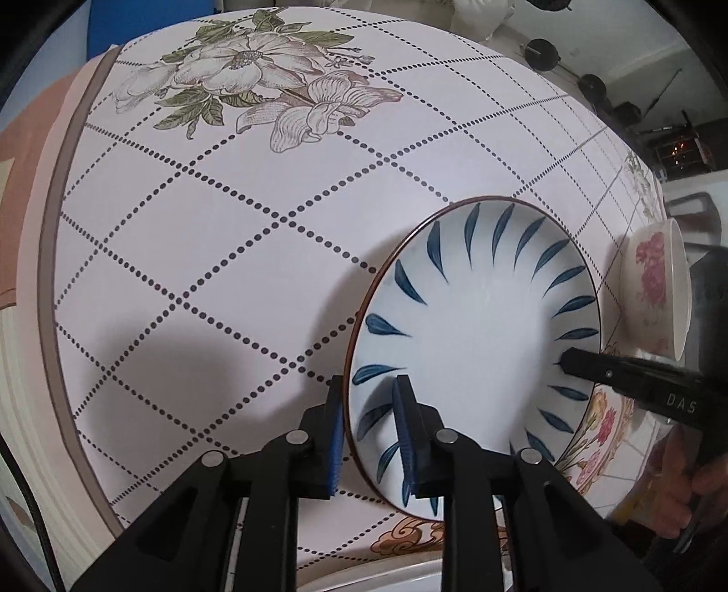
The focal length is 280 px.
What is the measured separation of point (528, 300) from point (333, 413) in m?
0.125

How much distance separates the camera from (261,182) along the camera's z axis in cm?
11.5

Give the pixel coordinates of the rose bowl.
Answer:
(655,292)

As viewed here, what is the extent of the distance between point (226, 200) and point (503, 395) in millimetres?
182

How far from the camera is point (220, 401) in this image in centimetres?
11.3

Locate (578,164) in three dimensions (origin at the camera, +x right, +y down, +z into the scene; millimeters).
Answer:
(197, -134, 177)

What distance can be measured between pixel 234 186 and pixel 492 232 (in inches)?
5.02

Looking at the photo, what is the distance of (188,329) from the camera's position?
109 millimetres

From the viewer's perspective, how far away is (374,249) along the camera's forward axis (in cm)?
13.0

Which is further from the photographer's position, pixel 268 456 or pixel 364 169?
pixel 364 169

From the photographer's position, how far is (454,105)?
0.462ft

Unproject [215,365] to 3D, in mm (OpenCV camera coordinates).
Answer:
(-69, 26, 112)

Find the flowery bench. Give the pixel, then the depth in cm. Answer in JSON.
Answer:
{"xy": [228, 255], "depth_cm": 11.3}

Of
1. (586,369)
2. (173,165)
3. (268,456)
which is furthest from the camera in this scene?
(586,369)

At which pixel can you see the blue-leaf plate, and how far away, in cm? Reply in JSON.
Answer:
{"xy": [478, 328], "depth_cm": 13.8}

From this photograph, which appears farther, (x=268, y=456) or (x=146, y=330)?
(x=146, y=330)

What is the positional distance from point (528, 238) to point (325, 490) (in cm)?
14.7

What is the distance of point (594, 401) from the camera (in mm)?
189

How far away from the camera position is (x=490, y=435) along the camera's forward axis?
0.473 feet

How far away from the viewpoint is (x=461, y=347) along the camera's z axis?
5.38 inches
